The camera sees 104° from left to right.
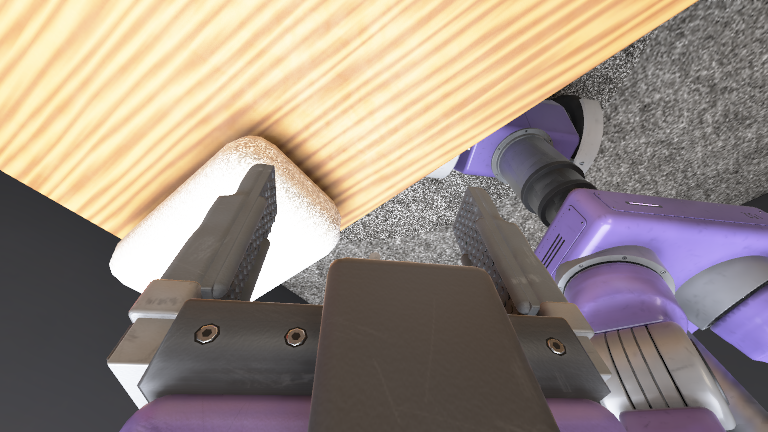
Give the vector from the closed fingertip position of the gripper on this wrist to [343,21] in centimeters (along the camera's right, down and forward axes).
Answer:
(-5.0, -26.2, 26.6)

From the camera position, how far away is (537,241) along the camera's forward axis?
68.01 inches

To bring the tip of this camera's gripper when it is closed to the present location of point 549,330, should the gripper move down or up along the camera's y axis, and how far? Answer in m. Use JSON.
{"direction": "down", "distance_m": 0.038}

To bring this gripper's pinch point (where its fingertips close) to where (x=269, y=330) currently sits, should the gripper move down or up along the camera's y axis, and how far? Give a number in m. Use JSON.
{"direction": "down", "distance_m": 0.033}

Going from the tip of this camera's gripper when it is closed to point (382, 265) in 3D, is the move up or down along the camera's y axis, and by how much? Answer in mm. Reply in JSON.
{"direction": "down", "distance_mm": 18}

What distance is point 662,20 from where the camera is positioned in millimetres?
448

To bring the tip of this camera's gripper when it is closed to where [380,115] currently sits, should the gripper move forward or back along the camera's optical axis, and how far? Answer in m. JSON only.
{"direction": "forward", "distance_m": 0.347}

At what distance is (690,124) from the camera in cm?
135.6

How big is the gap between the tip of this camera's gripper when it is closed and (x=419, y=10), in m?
0.39

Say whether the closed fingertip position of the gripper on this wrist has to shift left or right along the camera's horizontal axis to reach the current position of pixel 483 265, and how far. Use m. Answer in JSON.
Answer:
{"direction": "right", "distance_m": 0.049}

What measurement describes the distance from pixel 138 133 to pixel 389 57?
16.72 inches

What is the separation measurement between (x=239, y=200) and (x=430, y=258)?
1.69m

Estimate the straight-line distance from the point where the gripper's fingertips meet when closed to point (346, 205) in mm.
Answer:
456

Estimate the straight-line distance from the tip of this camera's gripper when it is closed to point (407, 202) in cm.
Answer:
136.1

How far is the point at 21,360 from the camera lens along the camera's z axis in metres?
0.83

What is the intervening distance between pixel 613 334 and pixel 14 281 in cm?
147.3

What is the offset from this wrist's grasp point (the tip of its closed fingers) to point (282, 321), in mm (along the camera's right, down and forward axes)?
(-16, 32, -91)

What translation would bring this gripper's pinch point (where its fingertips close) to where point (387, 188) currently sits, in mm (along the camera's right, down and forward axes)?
(13, -45, 432)

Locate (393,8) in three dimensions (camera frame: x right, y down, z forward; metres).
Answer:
(0.013, -0.285, 0.419)

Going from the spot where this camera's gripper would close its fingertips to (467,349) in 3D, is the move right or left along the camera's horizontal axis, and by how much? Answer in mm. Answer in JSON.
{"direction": "right", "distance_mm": 19}
